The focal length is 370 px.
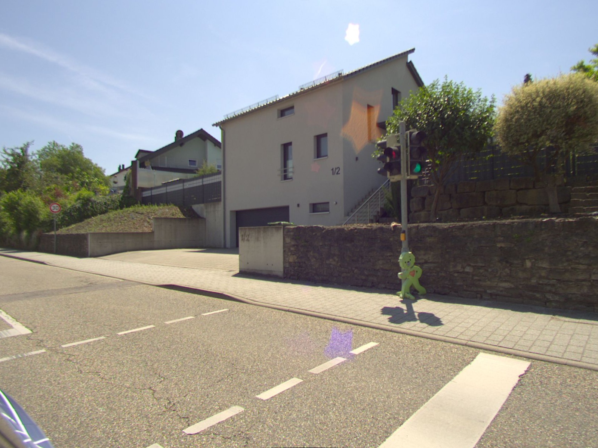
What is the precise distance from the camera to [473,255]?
655 centimetres

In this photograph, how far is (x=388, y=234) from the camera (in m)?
7.77

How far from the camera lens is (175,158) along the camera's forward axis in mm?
43327

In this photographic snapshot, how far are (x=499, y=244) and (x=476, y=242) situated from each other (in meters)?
0.36

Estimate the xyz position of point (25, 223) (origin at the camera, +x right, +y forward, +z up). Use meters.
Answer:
(-19.48, 26.99, 0.03)

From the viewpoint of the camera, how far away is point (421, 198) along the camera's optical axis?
41.6 ft

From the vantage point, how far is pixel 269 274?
1009 centimetres

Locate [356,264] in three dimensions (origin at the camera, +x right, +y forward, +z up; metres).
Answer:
(1.27, 8.14, -0.87)

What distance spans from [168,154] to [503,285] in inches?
1654

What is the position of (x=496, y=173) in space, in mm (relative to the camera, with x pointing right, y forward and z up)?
(6051, 11249, 1519)

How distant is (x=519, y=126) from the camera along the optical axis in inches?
315

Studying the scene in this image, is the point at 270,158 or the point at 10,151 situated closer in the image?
the point at 270,158

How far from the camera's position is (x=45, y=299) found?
854cm

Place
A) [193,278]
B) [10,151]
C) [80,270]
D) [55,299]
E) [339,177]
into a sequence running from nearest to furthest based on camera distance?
[55,299]
[193,278]
[80,270]
[339,177]
[10,151]

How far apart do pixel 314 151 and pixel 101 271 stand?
10048 millimetres

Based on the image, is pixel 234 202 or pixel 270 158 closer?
pixel 270 158

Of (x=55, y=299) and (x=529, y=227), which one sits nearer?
(x=529, y=227)

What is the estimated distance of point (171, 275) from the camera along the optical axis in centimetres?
1161

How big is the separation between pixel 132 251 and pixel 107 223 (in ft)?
14.4

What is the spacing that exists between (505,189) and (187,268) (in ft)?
34.6

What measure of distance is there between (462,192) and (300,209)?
8.12m

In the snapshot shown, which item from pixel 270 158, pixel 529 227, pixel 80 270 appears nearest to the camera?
pixel 529 227

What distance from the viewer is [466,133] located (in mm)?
8795
